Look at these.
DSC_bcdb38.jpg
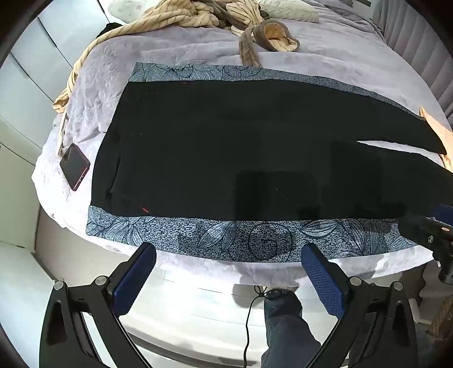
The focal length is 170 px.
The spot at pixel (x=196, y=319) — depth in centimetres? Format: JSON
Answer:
{"result_cm": 64.6}
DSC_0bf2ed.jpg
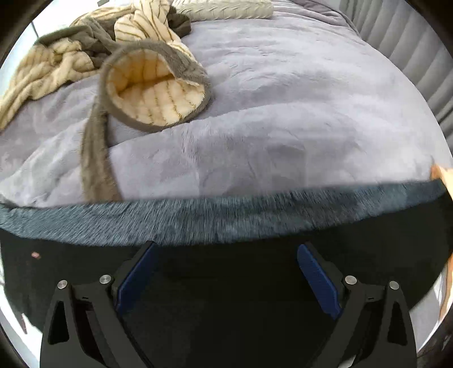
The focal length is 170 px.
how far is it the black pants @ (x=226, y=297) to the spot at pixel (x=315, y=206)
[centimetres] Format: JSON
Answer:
{"result_cm": 10.1}
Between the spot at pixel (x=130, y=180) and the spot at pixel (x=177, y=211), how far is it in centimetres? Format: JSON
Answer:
{"result_cm": 5.8}
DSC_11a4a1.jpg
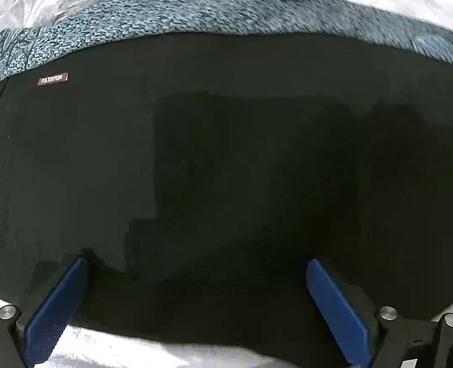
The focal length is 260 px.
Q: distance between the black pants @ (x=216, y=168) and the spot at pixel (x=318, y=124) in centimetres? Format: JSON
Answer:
{"result_cm": 5.8}
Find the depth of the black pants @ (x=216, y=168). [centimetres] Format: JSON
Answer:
{"result_cm": 12.4}
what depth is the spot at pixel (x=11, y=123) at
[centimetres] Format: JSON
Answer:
{"result_cm": 13.4}
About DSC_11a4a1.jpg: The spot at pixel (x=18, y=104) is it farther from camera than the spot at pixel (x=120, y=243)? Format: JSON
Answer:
{"result": true}
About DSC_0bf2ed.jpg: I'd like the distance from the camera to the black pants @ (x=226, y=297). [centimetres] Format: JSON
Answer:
{"result_cm": 10.7}
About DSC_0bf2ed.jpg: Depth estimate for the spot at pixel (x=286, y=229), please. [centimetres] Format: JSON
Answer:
{"result_cm": 12.8}
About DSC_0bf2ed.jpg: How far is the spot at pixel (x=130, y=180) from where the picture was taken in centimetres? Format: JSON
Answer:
{"result_cm": 14.7}
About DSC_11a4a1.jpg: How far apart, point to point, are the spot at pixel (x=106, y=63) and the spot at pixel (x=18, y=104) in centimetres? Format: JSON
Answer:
{"result_cm": 7.7}
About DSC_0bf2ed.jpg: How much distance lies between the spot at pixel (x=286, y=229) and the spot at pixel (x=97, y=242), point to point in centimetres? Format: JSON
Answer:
{"result_cm": 17.0}
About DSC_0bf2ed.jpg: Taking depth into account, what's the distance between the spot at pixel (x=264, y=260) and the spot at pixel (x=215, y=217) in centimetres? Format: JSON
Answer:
{"result_cm": 4.9}
